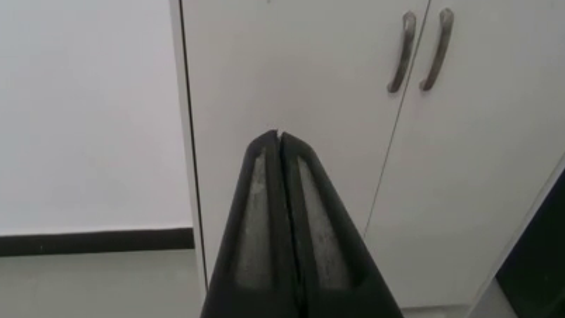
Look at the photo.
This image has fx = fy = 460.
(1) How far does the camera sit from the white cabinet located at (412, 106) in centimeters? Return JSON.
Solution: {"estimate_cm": 56.7}
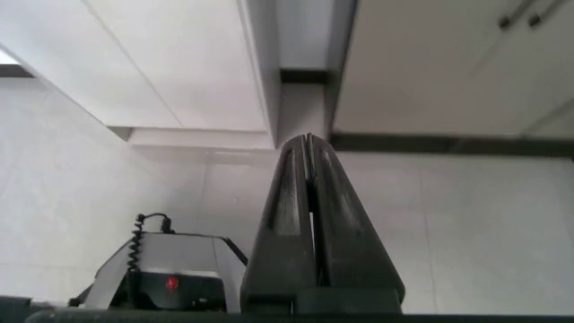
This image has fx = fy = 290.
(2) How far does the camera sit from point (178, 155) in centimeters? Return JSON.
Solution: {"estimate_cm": 95.7}
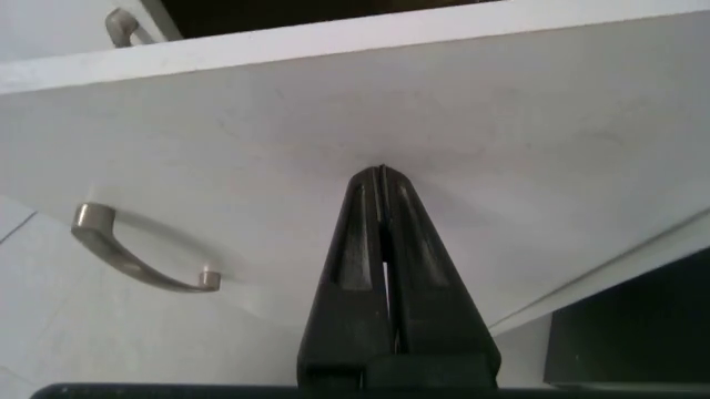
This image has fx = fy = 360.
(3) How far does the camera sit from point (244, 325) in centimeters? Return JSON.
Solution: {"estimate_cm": 83.6}
